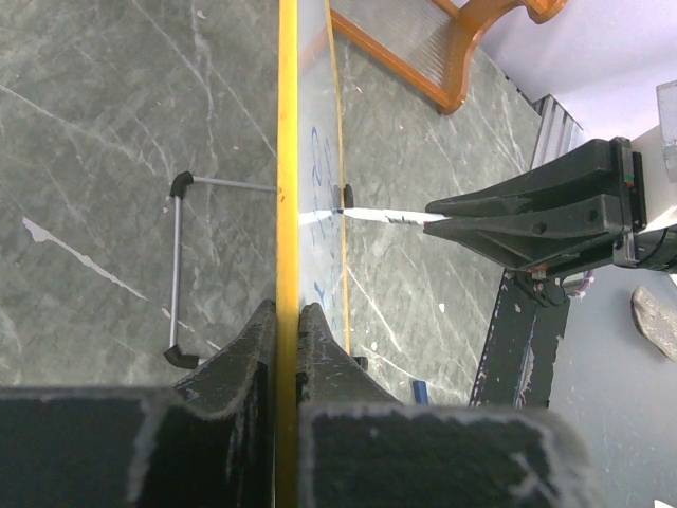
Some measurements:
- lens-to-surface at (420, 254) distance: 50.9 cm.
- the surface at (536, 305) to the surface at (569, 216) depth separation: 31.0 cm.
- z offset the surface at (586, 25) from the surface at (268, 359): 58.9 cm.
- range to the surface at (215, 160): 39.6 cm.
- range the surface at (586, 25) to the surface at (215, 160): 60.7 cm.
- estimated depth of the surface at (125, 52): 37.5 cm.
